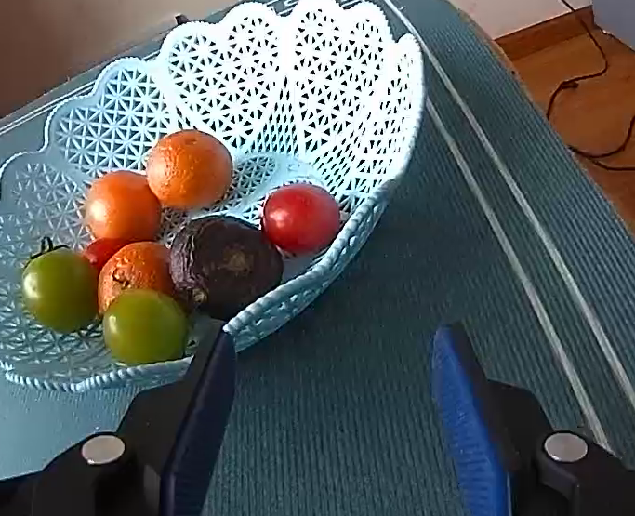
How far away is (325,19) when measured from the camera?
0.257 meters

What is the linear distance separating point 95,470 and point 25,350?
0.464 ft

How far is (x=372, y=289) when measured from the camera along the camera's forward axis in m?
0.214

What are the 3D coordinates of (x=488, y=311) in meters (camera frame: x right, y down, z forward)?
(0.059, 0.019, 0.191)

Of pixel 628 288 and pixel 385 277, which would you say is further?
pixel 385 277

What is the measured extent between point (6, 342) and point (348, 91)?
18.2cm

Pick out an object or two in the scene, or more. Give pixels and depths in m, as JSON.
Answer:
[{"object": "dark avocado", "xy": [226, 264], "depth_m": 0.205}, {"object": "pale blue lattice basket", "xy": [340, 83], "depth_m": 0.258}, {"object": "small green tomato", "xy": [145, 326], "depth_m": 0.184}]

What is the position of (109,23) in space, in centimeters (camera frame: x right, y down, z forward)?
(-53.8, -58.5, 130.3)

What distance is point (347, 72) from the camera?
255 mm

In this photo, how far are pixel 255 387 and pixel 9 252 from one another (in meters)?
0.140

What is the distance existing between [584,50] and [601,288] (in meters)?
1.578

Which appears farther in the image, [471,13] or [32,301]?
[471,13]

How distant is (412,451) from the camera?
167mm

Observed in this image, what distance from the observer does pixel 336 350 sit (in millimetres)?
202

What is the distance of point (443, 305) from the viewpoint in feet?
0.652

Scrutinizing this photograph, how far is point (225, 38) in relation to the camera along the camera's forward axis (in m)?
0.290

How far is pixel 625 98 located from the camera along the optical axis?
4.205 ft
